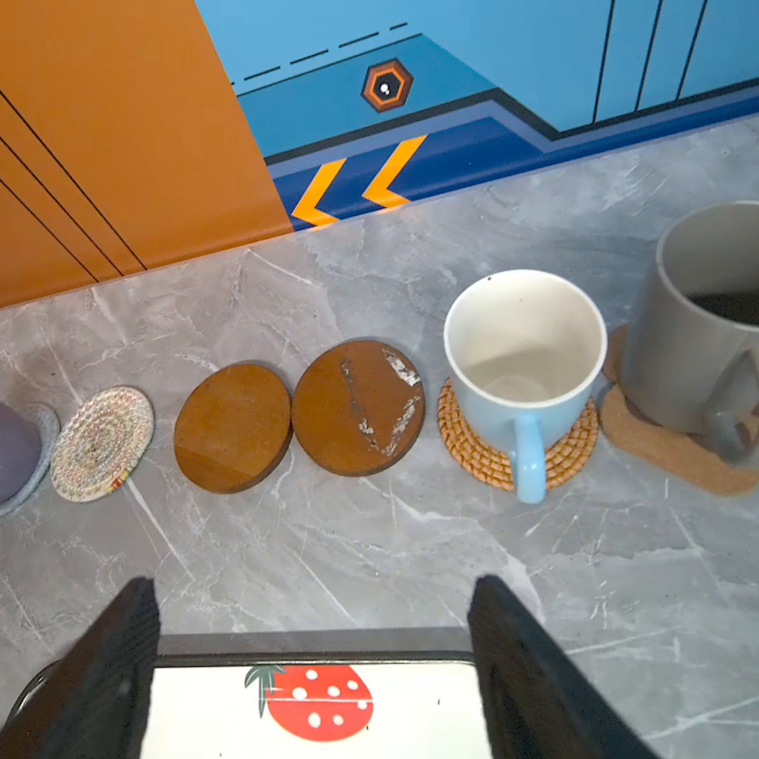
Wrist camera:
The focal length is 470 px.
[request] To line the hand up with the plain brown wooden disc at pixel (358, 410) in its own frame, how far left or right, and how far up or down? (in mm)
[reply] The in-plane displacement from the gripper axis to the plain brown wooden disc at pixel (358, 410) amounts to 33mm to the right and 134mm down.
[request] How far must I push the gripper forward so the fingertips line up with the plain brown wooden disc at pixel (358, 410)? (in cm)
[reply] 24.7cm forward.
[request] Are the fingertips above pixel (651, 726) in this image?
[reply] Yes.
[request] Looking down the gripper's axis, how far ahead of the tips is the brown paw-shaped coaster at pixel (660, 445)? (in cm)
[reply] The brown paw-shaped coaster at pixel (660, 445): 17.7cm.
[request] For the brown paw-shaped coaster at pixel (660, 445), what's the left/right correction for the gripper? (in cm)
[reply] About 22.3cm to the right, I think.
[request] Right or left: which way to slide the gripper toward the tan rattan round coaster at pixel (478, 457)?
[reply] Looks like right.
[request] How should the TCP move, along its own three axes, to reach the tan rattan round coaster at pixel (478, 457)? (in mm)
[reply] It's 115mm to the right, 137mm down and 198mm forward.
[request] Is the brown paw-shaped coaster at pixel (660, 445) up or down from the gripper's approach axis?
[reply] In the gripper's frame, pointing straight at the brown paw-shaped coaster at pixel (660, 445) requires the gripper to move down.
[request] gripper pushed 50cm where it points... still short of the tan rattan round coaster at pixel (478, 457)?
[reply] no
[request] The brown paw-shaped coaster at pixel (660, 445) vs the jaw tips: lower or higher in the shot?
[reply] The brown paw-shaped coaster at pixel (660, 445) is higher in the shot.
